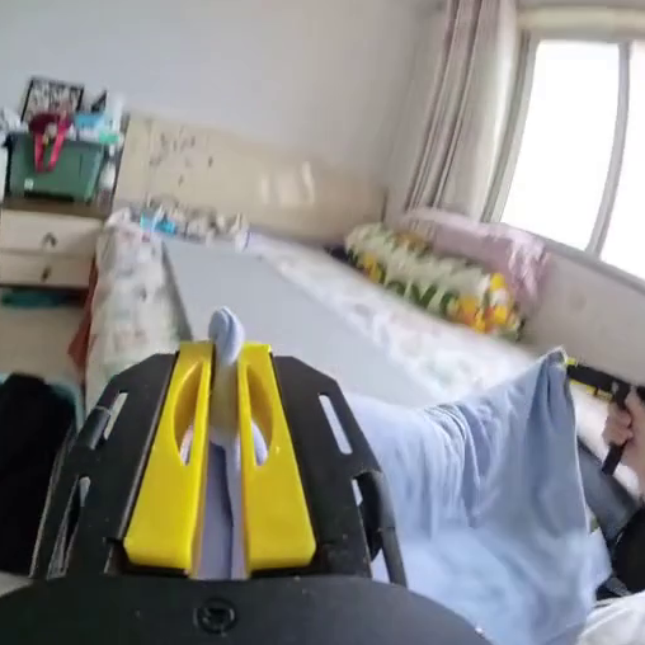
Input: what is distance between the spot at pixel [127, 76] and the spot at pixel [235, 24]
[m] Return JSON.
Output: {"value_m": 1.02}
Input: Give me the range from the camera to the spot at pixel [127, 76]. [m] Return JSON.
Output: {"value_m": 2.07}
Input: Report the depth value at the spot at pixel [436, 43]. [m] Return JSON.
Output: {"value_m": 2.96}
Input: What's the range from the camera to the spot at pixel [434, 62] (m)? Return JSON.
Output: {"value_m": 2.98}
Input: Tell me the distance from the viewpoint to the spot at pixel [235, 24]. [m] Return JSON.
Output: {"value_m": 2.32}
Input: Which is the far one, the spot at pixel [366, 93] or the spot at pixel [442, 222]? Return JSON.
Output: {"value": "spot at pixel [366, 93]"}
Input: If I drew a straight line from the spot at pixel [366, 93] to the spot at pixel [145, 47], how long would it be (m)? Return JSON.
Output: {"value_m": 2.08}
